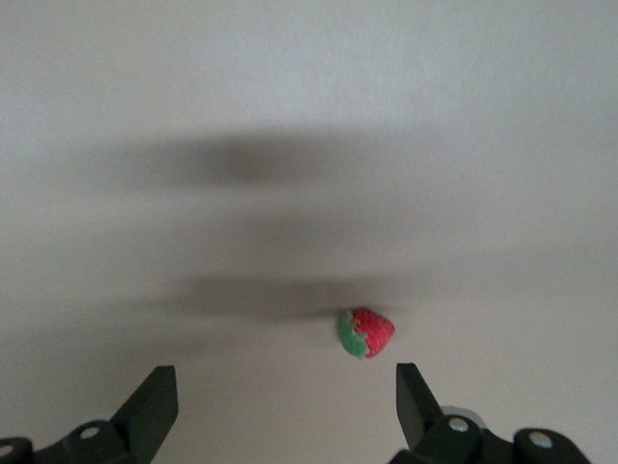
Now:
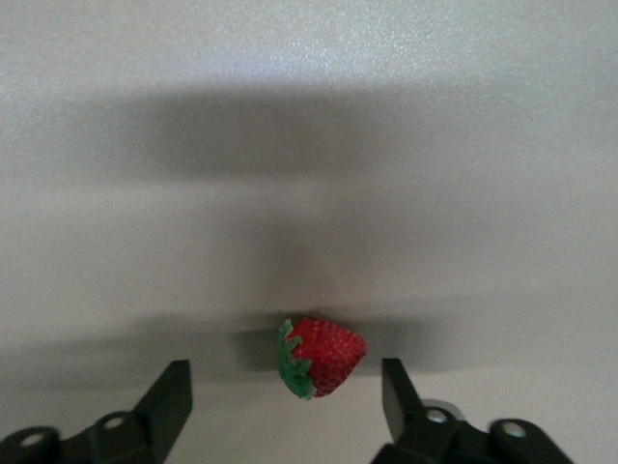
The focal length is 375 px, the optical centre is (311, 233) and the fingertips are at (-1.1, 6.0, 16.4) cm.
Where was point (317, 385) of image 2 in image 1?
[370, 348]
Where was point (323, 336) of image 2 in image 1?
[371, 321]
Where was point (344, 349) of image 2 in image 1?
[384, 328]
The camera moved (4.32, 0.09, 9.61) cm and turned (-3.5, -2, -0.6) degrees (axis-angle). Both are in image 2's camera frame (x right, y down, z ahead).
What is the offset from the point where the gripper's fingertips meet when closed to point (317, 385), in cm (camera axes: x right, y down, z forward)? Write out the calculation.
Match in image 1: (370, 348)
Lens distortion: small
Without the rotation = (370, 348) rotated by (3.5, 2, 0.6) degrees = (381, 325)
Shift in x = 381 - 317 = 64 px
Pixels from centre = 381 - 311 = 70 px
Depth = (focal length * move right - pixels from centre * move ahead) / shift = (375 * 4.32 - 70 * 9.61) / 64 = (1620 - 672.7) / 64 = 947.3 / 64 = 14.8 cm
Right of the camera = (x - centre x) * depth / focal length = (317 - 311) * 14.8 / 375 = 0.2 cm
Down from the camera = (y - centre y) * depth / focal length = (385 - 233) * 14.8 / 375 = 6.0 cm
From the fingertips = (right, down, depth) - fingertips = (0.2, 6.0, 14.8) - (-1.1, 6.0, 16.4) = (1.3, 0.0, -1.6) cm
Would closing now pinch that exact spot? yes
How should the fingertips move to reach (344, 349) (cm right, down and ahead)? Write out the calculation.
Match in image 1: (384, 328)
Lens distortion: small
Without the rotation = (384, 328) rotated by (3.5, 2, 0.6) degrees = (396, 305)
Shift in x = 396 - 344 = 52 px
Pixels from centre = 396 - 311 = 85 px
Depth = (focal length * move right - pixels from centre * move ahead) / shift = (375 * 4.32 - 85 * 9.61) / 52 = (1620 - 816.85) / 52 = 803.15 / 52 = 15.4 cm
Right of the camera = (x - centre x) * depth / focal length = (344 - 311) * 15.4 / 375 = 1.4 cm
Down from the camera = (y - centre y) * depth / focal length = (349 - 233) * 15.4 / 375 = 4.8 cm
From the fingertips = (right, down, depth) - fingertips = (1.4, 4.8, 15.4) - (-1.1, 6.0, 16.4) = (2.5, -1.2, -1.0) cm
Would closing now pinch that exact spot? maybe
